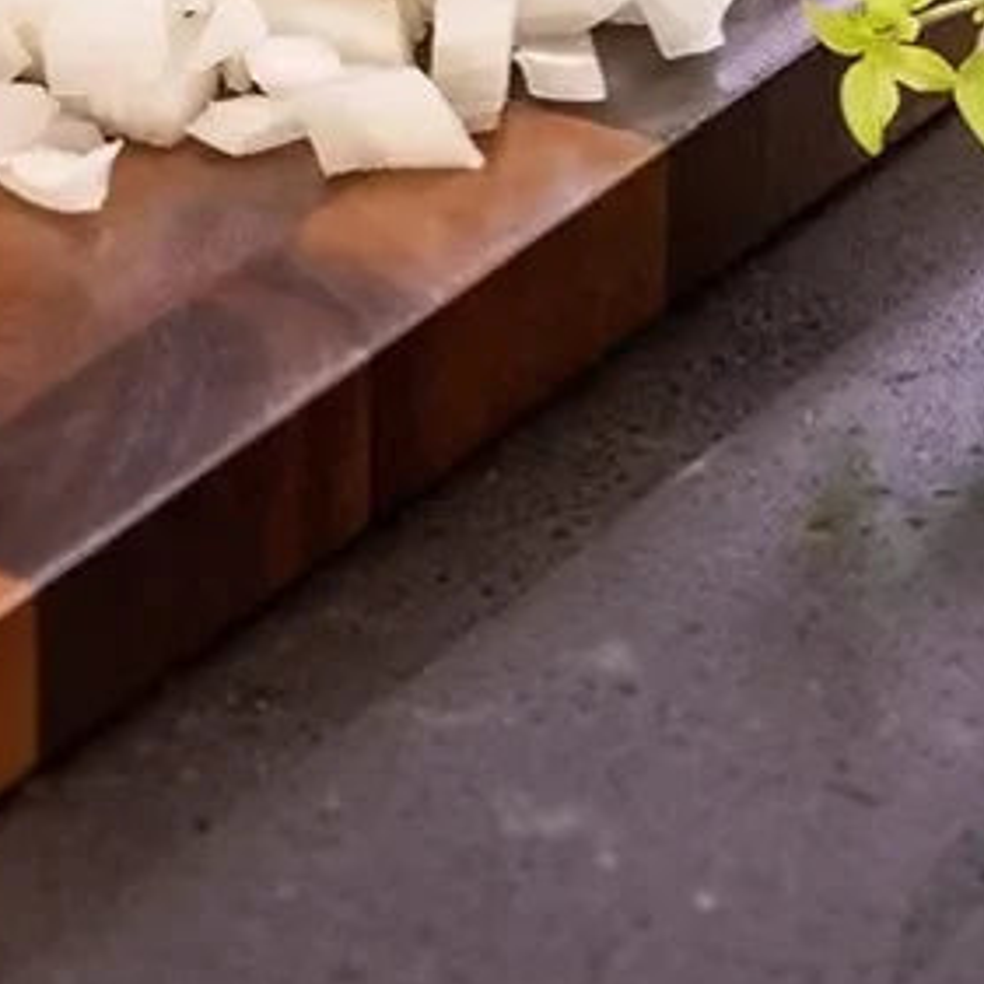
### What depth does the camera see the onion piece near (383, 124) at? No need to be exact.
Close to 110 cm.

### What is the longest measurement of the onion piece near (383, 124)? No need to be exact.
Maybe 3 cm.

